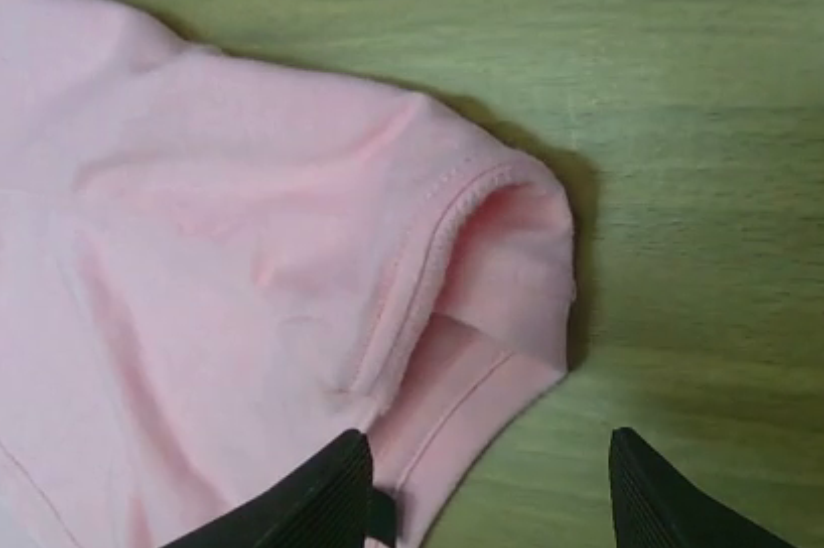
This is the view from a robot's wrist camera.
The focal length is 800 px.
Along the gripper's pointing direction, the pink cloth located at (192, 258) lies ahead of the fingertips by 8 cm.
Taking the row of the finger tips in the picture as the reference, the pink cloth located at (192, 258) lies above it.
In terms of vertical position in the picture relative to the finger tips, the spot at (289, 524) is further down.
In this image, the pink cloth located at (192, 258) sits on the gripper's left.
